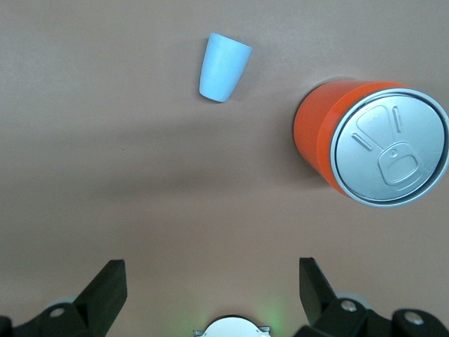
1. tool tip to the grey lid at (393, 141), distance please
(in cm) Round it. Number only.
33
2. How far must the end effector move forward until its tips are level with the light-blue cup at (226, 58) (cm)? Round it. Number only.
36
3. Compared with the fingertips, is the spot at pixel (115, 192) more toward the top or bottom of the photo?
top
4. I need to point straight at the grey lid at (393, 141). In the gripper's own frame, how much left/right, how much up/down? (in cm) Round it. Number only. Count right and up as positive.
23, 5
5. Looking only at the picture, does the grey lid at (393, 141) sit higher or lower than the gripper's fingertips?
higher
